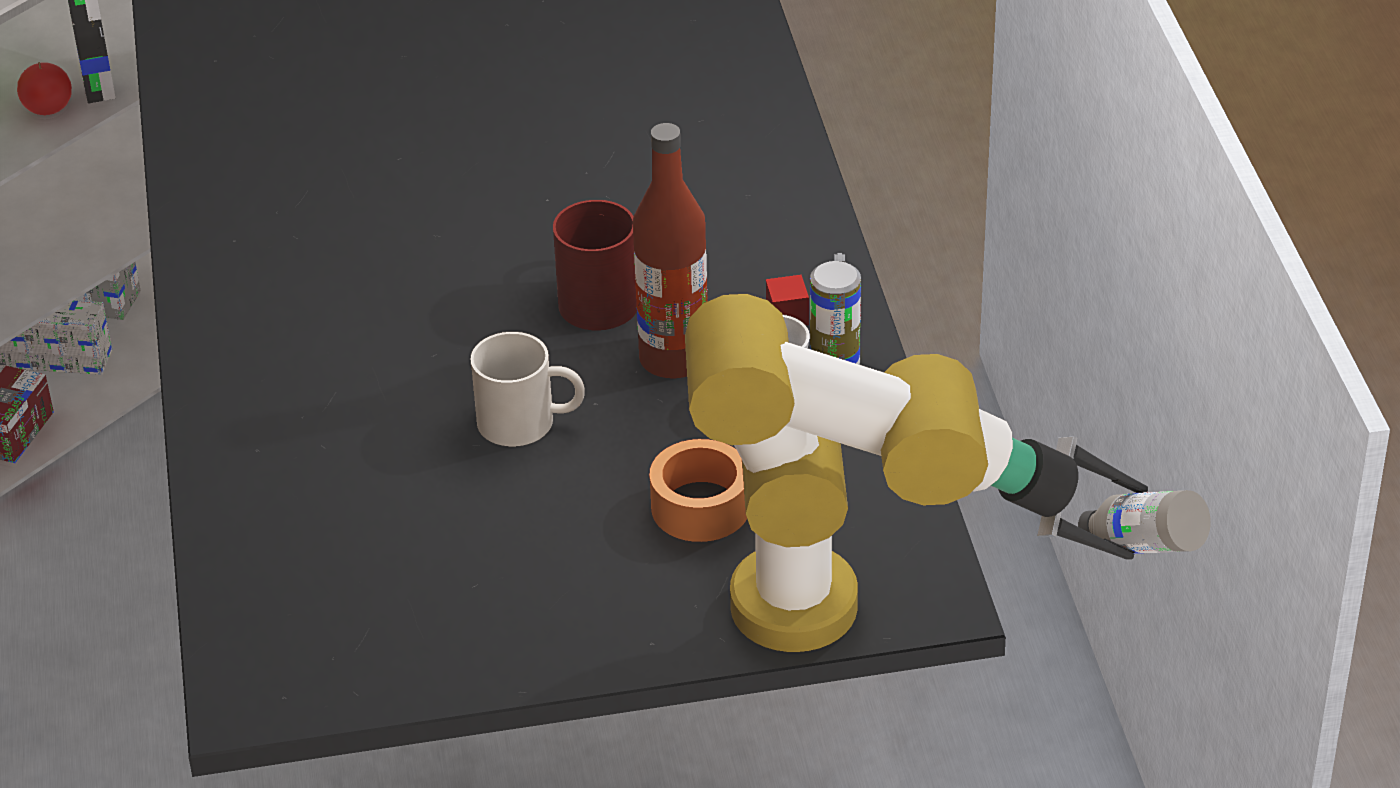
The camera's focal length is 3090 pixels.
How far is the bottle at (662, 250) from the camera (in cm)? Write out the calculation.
Actual size ≈ 7.4 cm
Edges: (634, 251), (705, 249)
Size in the image = sqrt((705 - 634)^2 + (251 - 249)^2) = 71 px
Distance = focal length * actual size / size in the image = 3090 * 7.4 / 71 = 322.1 cm
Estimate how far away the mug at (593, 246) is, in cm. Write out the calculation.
Actual size ≈ 14.2 cm
Edges: (591, 200), (597, 329)
Size in the image = sqrt((597 - 591)^2 + (329 - 200)^2) = 129 px
Distance = focal length * actual size / size in the image = 3090 * 14.2 / 129 = 340.1 cm
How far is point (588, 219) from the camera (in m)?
3.385
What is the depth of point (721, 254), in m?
3.473
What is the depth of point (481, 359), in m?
3.241
